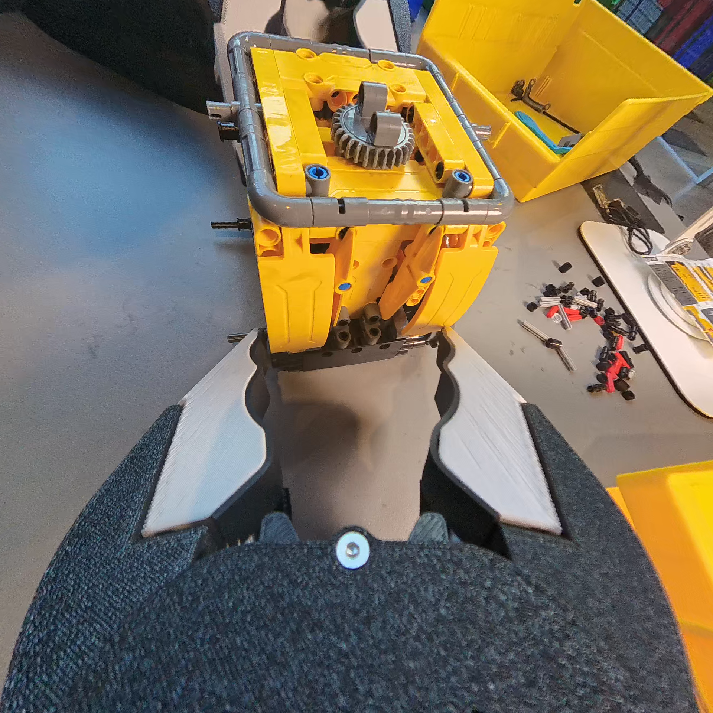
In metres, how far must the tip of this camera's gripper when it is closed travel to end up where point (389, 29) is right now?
0.17

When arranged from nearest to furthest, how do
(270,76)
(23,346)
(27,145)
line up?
(270,76) → (23,346) → (27,145)

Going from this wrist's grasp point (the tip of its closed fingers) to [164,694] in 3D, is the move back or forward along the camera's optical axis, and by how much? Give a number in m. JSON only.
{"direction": "back", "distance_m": 0.115}

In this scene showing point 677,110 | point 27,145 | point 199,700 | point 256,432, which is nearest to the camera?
point 199,700

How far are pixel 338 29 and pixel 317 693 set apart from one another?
0.28 meters

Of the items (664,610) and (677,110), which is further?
(677,110)

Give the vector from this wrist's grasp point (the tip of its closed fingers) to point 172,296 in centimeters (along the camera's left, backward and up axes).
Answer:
(10.3, -1.5, 1.9)

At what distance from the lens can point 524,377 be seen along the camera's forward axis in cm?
21.6

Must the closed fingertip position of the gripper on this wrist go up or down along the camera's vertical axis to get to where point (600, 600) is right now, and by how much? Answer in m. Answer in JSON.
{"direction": "down", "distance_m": 0.054}

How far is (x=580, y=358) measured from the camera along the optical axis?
242 mm

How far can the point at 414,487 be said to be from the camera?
0.16m

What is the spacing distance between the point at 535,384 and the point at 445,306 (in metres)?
0.13

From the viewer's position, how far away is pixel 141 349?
0.494 ft

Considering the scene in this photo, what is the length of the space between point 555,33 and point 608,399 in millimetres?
515

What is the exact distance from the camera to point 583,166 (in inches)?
12.51

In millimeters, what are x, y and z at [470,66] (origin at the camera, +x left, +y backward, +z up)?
(-141, -371, 359)

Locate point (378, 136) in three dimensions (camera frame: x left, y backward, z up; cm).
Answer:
(-0.7, -9.3, 6.9)

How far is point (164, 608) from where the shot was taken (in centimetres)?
4.5

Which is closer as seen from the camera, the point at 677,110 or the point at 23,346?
the point at 23,346

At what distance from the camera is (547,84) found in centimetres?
45.6

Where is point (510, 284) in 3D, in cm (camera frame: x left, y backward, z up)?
(-13.2, -25.7, 6.2)

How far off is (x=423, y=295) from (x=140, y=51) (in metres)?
0.29

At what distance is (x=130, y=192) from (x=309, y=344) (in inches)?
6.63

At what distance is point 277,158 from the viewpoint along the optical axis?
8.6 centimetres

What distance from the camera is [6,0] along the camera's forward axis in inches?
8.66

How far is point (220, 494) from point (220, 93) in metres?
0.30

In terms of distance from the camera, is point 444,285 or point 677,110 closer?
point 444,285
